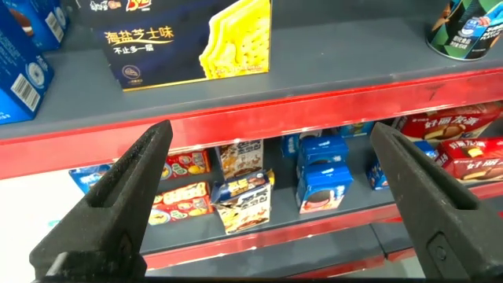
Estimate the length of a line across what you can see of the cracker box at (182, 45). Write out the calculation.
True span ≈ 15.9 cm
Edge pixels: (101, 45), (269, 45)
Span in pixels = 269 - 101 = 168 px
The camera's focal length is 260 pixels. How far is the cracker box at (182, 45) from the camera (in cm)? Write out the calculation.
Distance from the camera = focal length · true span / span in pixels = 260 · 15.9 / 168 = 24.6 cm
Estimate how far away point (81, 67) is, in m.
0.298
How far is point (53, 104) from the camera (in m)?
0.262
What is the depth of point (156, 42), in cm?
24.1
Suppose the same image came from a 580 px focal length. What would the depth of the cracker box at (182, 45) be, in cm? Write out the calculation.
Distance from the camera = focal length · true span / span in pixels = 580 · 15.9 / 168 = 54.9 cm
